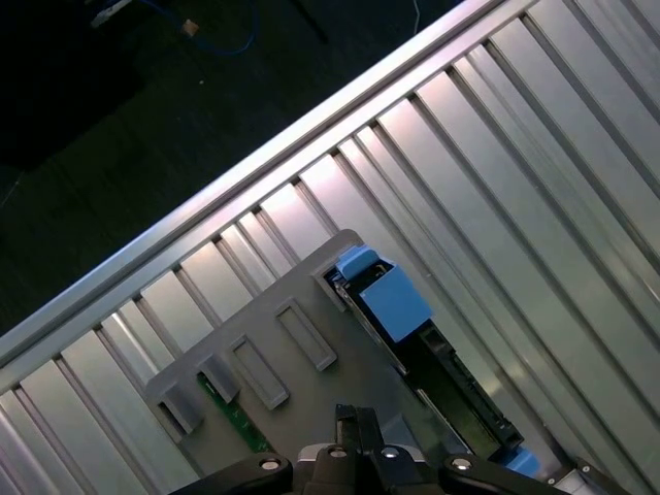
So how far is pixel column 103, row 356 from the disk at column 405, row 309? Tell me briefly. Close to 26.8 cm.
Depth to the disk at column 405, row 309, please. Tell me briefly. Maybe 17.0 cm.
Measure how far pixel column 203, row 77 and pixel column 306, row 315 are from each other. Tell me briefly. I'd say 107.0 cm.
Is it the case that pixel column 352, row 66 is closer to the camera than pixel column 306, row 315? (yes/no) no
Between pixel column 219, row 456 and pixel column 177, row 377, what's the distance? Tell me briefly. Roughly 6.9 cm in a straight line.
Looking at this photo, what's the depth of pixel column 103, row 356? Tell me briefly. Roughly 32.3 cm.
